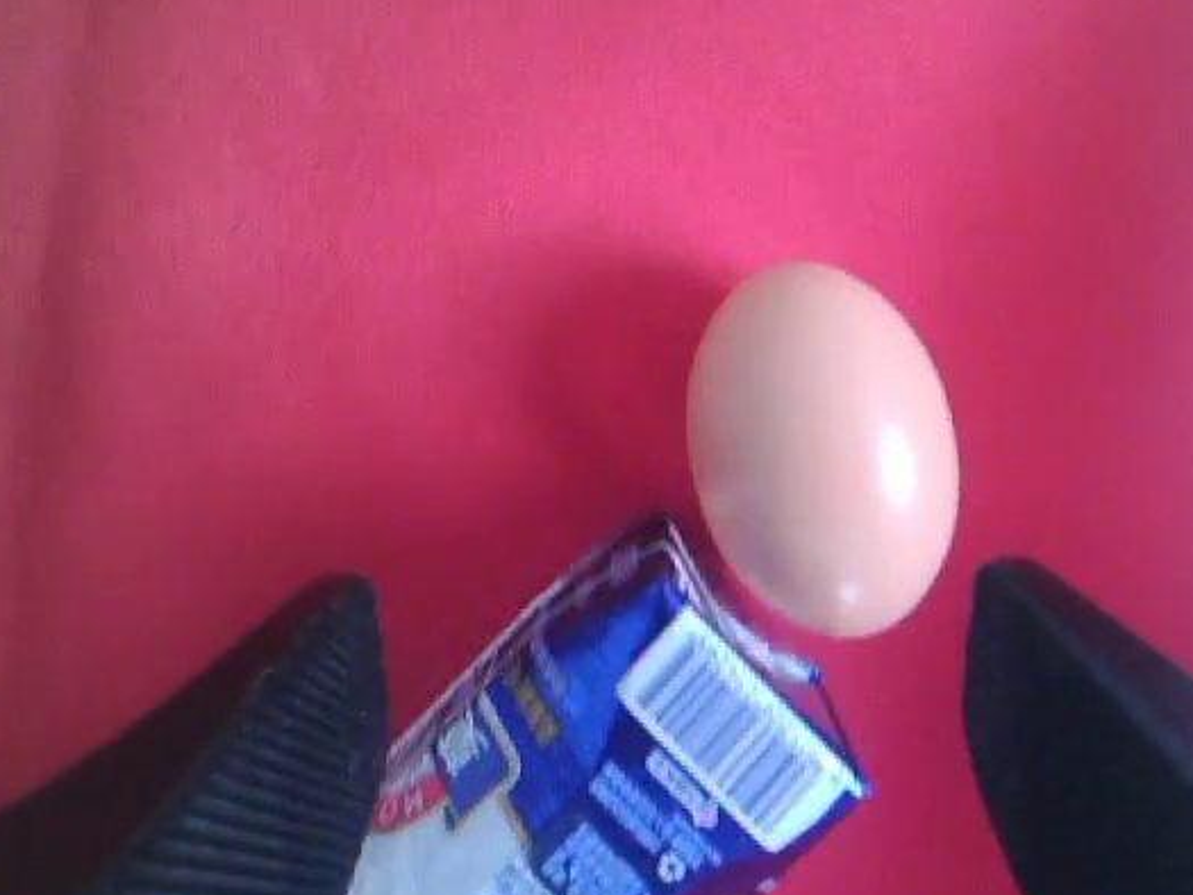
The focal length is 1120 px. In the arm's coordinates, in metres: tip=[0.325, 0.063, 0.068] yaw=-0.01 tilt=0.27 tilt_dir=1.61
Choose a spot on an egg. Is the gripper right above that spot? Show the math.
Egg: pixel (823, 446)
Where the gripper would land: (668, 511)
Gap right in the image ~ 0.022 m
Gap up in the image ~ 0.015 m
Image right, in the arm's axes = (cos(yaw), sin(yaw)) = (cos(-0.01), sin(-0.01)) = (1.000, -0.010)
Image up, in the arm's axes = (-sin(yaw), cos(yaw)) = (0.010, 1.000)
Move = gap right * image right + gap up * image up = 0.022 * (1.000, -0.010) + 0.015 * (0.010, 1.000) = (0.022, 0.015) m
Target = tip + move = (0.325, 0.063) + (0.022, 0.015) = (0.347, 0.078) m
Length of the move = sqrt(0.022**2 + 0.015**2) = 0.027 m
Lined up (within 0.02 m)? 0.027 >= 0.02, so no
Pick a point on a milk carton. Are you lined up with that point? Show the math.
Milk carton: pixel (621, 768)
Where the gripper would land: (668, 511)
Gap right in the image ~ -0.006 m
Gap up in the image ~ -0.028 m
Image right, in the arm's axes = (cos(yaw), sin(yaw)) = (cos(-0.01), sin(-0.01)) = (1.000, -0.010)
Image up, in the arm's axes = (-sin(yaw), cos(yaw)) = (0.010, 1.000)
Move = gap right * image right + gap up * image up = -0.006 * (1.000, -0.010) + (-0.028) * (0.010, 1.000) = (-0.006, -0.028) m
Target = tip + move = (0.325, 0.063) + (-0.006, -0.028) = (0.319, 0.035) m
Length of the move = sqrt((-0.006)**2 + (-0.028)**2) = 0.029 m
Lined up (within 0.02 m)? 0.029 >= 0.02, so no
